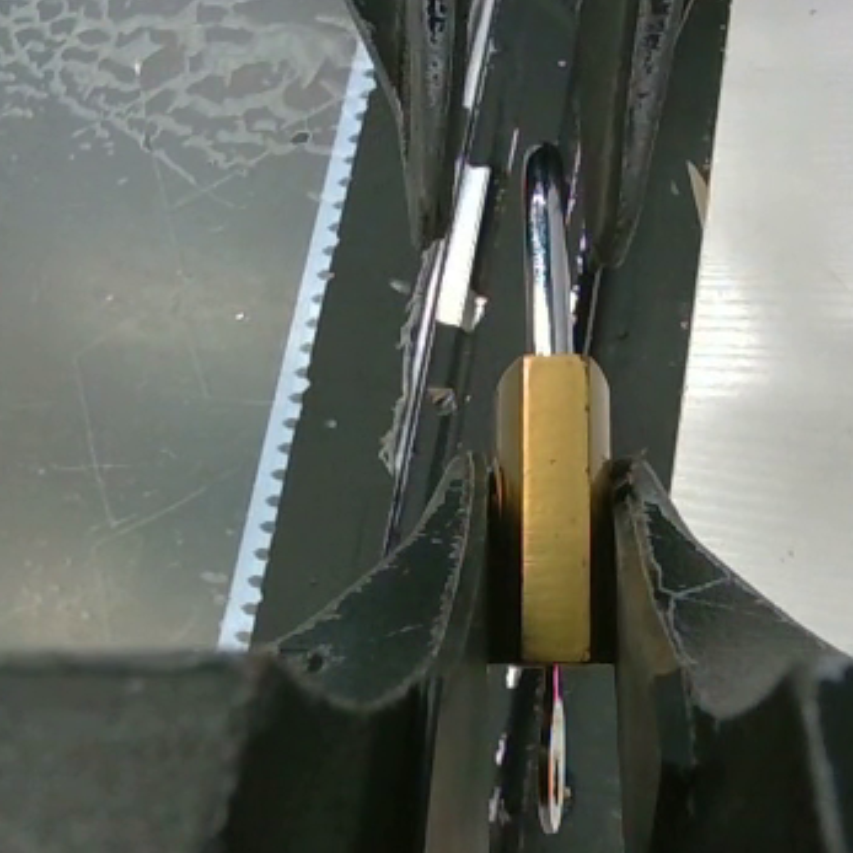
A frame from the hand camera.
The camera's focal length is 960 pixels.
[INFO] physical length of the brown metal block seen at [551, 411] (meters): 0.038
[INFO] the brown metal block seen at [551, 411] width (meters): 0.012
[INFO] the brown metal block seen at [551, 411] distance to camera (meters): 0.123
